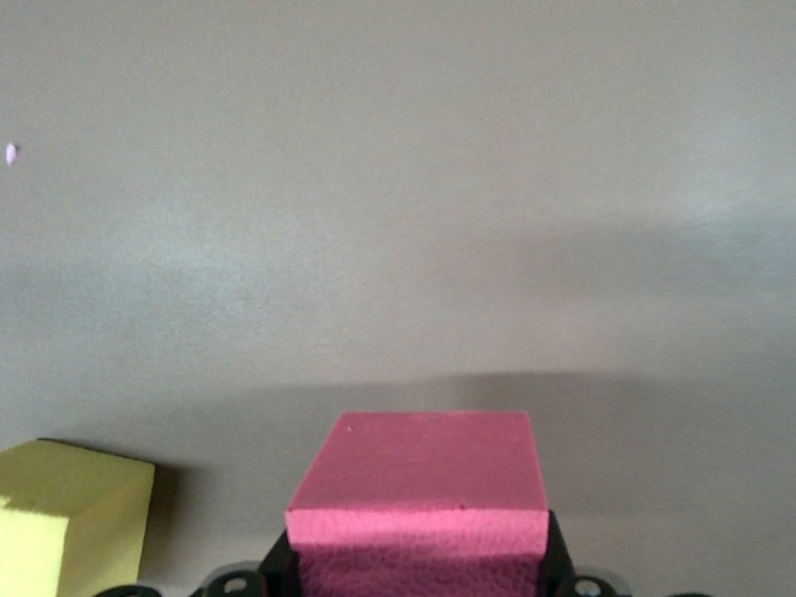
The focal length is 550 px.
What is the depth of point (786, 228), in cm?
24.0
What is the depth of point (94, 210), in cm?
24.3
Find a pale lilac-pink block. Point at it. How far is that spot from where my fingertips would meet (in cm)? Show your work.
Where the fingertips would meet: pixel (426, 552), depth ≈ 16.4 cm
Pale lilac-pink block: pixel (417, 516), depth ≈ 12.9 cm
Forward = object depth - fingertip depth = 12.9 - 16.4 = -3.5 cm
Right of the fingertips ≈ 0.0 cm
Down from the fingertips ≈ -2.2 cm
Distance = sqrt(forward^2 + right^2 + down^2) = sqrt((-3.5)^2 + 0.0^2 + (-2.2)^2) = 4.1 cm
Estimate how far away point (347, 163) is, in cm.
23.9
